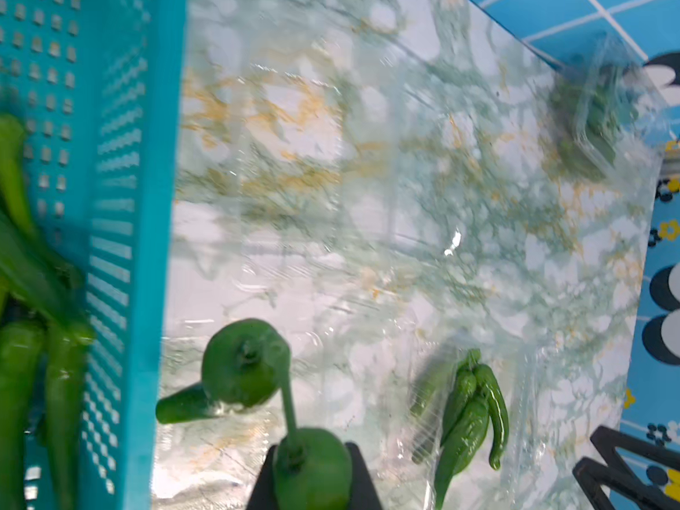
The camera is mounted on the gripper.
Give me the range from the camera to the small green pepper at (x=314, y=478). Use inches. Leave out the unit. Answer: 2.9
How far does the surface at (x=594, y=305) lie from the point of view of this shot in inches? Leave out the unit. Answer: 24.8
what is distance of the surface at (x=221, y=101) to the camera
Use inches. Leave out the unit. Answer: 11.2
I'd like to know the distance between the small green pepper at (x=314, y=478) and the surface at (x=617, y=327). Use inches. Leave out the unit. Answer: 29.8
please estimate depth for the surface at (x=561, y=176)
Use inches. Leave out the unit. Answer: 21.8
